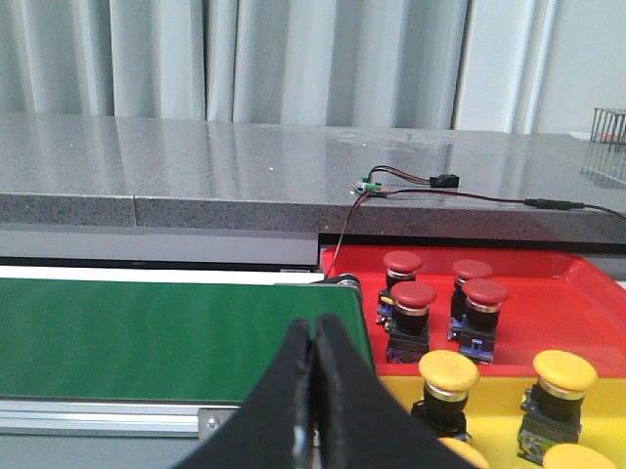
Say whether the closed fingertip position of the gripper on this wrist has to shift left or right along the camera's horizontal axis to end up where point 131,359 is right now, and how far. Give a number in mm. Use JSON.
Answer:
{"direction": "left", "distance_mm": 127}

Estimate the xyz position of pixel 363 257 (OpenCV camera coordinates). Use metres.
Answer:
(0.060, 0.043, 0.611)

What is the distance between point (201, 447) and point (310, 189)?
57.8 cm

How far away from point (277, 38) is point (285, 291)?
2.643 feet

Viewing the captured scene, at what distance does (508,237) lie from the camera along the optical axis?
1.929 ft

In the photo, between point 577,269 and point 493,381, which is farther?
point 577,269

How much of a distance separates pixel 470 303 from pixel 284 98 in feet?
2.684

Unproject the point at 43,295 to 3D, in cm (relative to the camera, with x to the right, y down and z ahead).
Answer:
(-23.0, 6.0, 40.7)

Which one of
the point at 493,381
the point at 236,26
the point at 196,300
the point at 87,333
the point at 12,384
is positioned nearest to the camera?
the point at 12,384

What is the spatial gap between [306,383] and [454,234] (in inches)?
20.91

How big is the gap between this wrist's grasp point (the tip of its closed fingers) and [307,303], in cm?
29.4

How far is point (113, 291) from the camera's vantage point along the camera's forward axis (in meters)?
0.418

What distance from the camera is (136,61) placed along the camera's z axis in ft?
3.492

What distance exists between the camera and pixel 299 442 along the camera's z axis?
0.220 feet

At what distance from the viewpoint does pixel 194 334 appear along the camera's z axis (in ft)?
1.181

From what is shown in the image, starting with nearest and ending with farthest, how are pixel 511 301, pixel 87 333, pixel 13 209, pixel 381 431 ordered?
pixel 381 431 < pixel 87 333 < pixel 511 301 < pixel 13 209

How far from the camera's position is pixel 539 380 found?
0.326 meters

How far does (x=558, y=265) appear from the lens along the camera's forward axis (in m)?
0.604

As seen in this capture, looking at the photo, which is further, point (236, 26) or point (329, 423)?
point (236, 26)

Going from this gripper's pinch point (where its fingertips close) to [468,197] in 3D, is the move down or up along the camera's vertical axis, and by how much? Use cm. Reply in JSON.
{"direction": "up", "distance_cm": 6.6}

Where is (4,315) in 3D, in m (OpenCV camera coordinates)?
(-0.245, 0.071, 0.378)

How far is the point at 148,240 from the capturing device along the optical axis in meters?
0.629

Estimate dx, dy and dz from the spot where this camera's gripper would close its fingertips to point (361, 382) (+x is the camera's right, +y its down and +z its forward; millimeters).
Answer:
(7, -5, -35)

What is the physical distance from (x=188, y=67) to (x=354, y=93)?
1.254 feet

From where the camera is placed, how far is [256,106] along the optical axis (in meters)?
1.109

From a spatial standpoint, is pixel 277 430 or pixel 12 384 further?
pixel 12 384

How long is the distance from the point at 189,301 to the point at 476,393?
9.67 inches
